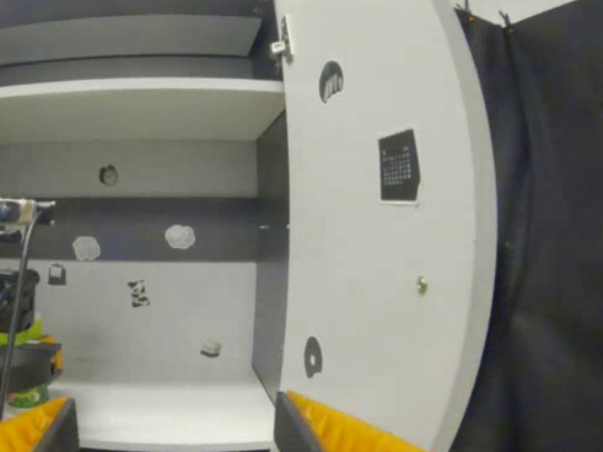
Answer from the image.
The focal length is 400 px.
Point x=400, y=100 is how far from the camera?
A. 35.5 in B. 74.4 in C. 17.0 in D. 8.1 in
D
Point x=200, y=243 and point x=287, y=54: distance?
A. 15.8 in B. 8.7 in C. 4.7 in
A
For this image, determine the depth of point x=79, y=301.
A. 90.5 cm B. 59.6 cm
B
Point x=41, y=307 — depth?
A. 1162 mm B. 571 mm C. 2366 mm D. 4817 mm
B
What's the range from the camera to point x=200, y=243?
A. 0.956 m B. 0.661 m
B
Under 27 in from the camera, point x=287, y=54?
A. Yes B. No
A
